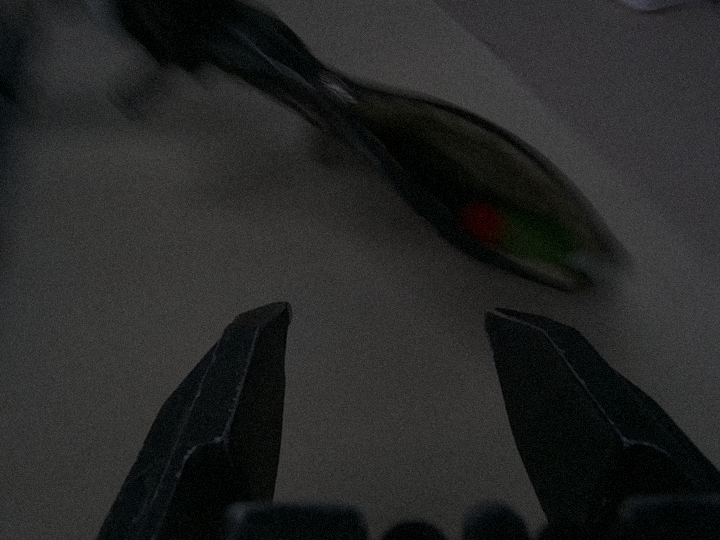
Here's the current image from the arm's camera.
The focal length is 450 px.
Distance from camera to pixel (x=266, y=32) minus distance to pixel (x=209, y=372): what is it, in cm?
Close to 13.8 centimeters.
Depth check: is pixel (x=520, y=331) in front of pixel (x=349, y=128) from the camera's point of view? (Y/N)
Y.
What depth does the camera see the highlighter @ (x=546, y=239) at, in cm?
I'd estimate 20.8 centimeters.
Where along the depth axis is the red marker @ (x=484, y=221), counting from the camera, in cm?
It's about 21.3 centimeters away.
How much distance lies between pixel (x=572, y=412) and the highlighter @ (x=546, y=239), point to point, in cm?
approx 15.5 centimeters
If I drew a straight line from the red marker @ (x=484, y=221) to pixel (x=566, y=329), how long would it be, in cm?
14.1 centimeters
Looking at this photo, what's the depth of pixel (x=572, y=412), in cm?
Around 6.8 centimeters.
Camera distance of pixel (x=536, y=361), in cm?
Looks like 8.0 centimeters.
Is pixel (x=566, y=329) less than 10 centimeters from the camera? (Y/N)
Y.
